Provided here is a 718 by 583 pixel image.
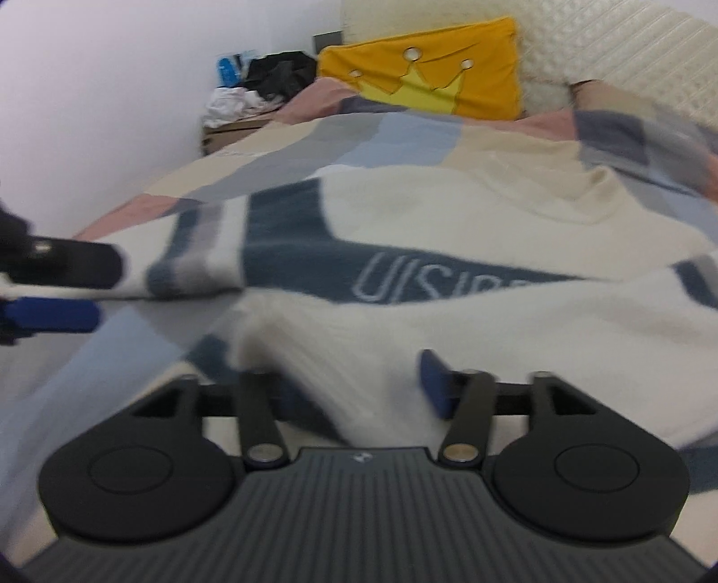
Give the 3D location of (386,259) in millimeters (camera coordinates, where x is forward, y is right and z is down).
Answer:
(270, 17, -15)

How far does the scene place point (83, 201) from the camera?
77.8 centimetres

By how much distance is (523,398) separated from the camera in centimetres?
8.1

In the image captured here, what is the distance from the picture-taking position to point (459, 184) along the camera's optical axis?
36.8cm

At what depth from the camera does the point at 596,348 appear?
0.500 feet

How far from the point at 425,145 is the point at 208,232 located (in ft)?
1.344

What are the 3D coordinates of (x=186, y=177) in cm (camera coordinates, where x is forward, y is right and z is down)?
(56.3, -34.7, -19.6)

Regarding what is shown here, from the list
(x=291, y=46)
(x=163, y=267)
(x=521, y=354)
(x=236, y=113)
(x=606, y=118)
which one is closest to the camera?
(x=521, y=354)

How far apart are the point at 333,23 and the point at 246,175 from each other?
995 millimetres

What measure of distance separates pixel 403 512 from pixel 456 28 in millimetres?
1040

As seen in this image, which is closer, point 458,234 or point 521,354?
point 521,354

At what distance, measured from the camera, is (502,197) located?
0.340 metres

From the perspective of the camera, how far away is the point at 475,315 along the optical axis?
186 millimetres

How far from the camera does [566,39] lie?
2.082 ft

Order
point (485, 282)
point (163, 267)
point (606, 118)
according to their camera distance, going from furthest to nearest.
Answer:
point (606, 118), point (163, 267), point (485, 282)

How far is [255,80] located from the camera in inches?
42.05

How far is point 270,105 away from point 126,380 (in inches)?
43.70

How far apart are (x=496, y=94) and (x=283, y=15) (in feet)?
3.458

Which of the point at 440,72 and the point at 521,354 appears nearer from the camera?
the point at 521,354

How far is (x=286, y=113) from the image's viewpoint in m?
0.816

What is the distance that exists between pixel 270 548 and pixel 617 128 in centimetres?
79.0

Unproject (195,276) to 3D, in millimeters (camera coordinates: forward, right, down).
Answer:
(271, -151, -1)

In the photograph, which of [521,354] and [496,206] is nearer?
[521,354]
